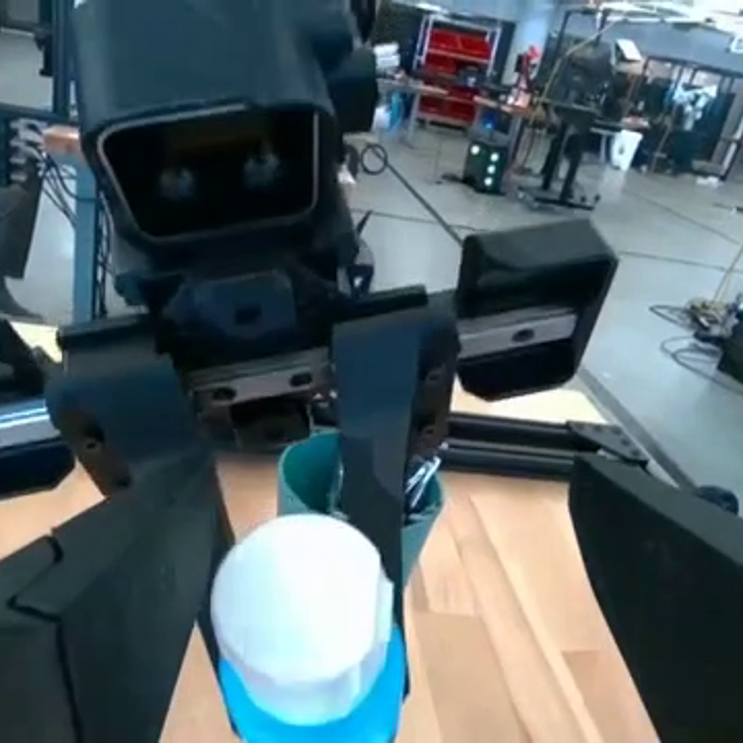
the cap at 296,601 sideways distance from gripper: Left 17 mm.
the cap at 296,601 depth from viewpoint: 98 mm.
